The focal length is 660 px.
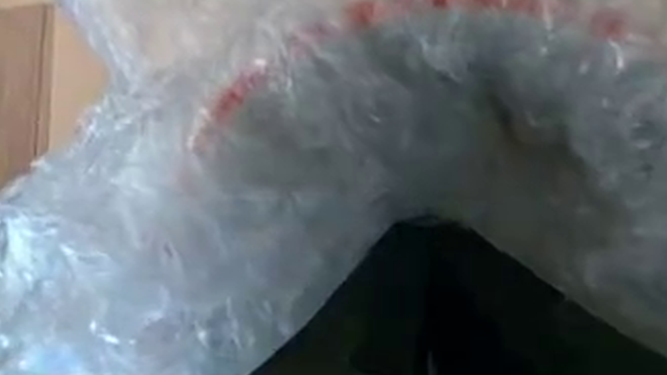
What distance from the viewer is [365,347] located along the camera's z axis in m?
0.064

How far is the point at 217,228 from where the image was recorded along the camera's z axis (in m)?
0.113

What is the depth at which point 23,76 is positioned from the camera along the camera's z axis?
8.02 inches

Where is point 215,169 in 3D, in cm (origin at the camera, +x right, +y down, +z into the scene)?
(-2.0, -0.3, 11.2)

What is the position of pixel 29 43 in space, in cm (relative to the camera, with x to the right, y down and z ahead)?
(-9.2, -4.4, 20.2)

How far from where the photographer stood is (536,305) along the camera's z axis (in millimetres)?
72

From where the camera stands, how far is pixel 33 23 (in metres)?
0.201

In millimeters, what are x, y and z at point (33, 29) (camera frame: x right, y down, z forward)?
(-91, -48, 201)

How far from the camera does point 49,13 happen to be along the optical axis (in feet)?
0.650

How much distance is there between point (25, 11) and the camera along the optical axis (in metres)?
0.201

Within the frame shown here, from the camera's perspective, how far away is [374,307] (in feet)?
0.234

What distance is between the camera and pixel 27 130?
0.204 meters
